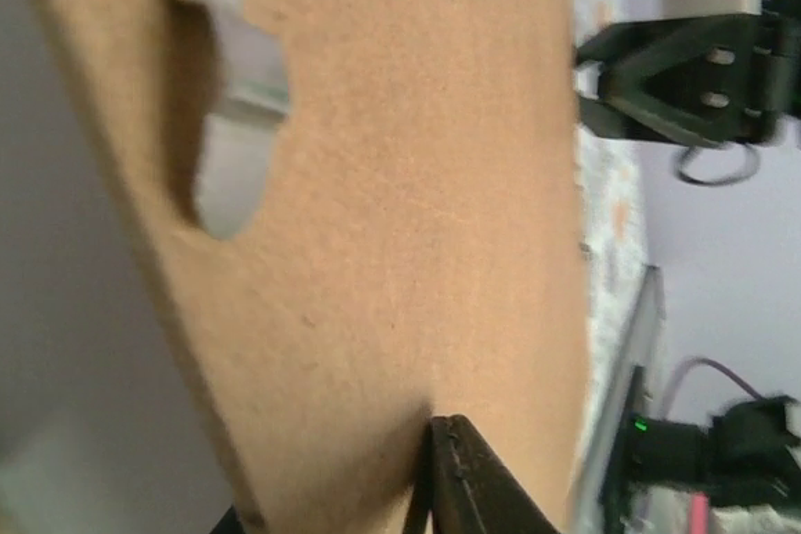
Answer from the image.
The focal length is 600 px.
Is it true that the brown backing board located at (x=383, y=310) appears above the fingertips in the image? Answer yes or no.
Yes
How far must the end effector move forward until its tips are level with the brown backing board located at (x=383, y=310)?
1.2 cm
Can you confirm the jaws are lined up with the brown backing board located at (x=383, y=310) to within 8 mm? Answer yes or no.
No
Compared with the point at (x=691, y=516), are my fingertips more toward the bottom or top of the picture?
Top
